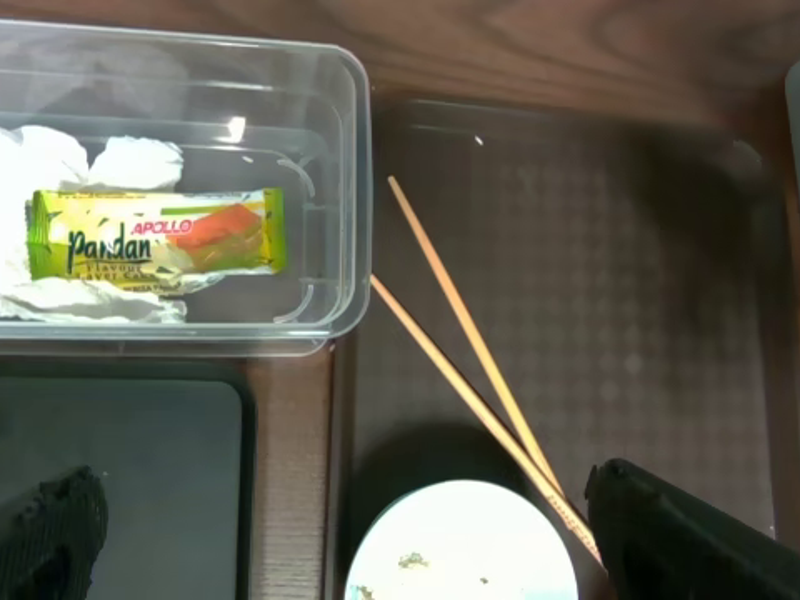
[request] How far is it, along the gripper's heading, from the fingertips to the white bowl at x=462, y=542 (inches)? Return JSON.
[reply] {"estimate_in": 6}
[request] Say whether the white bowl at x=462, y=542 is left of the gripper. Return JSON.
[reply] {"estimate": false}
